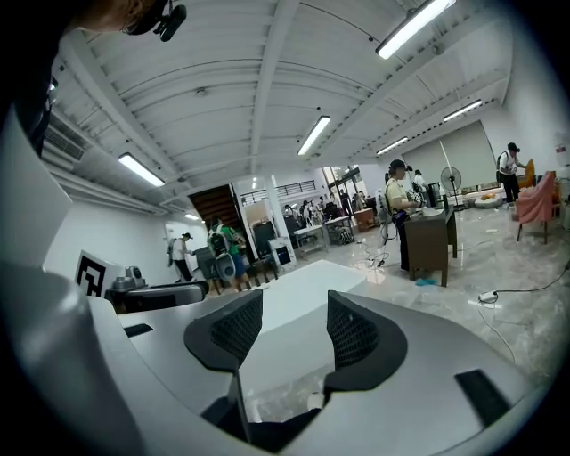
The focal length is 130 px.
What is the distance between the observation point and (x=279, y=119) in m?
2.02

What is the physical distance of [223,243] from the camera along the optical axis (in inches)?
80.36

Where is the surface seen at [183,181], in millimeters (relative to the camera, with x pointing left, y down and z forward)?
(2172, -920, 2159)

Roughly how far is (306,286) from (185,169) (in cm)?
341.2

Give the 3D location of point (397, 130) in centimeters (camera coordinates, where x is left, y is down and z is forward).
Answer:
(-317.0, -293.9, 290.8)

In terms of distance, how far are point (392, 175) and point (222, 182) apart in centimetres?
374.2

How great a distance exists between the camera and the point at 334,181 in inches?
198.86

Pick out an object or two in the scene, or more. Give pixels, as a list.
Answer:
- dark cabinet (430, 242)

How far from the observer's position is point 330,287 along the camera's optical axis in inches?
37.19

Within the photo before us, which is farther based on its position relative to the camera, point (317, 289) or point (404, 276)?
point (404, 276)

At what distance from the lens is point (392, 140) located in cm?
341.3

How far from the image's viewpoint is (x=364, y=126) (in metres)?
2.68

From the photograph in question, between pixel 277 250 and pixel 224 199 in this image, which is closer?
pixel 277 250

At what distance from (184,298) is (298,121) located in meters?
2.97

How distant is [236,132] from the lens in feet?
6.58

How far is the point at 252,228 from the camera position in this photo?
3849 mm

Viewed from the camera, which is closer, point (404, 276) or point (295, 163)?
point (404, 276)

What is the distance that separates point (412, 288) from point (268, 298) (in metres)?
1.62
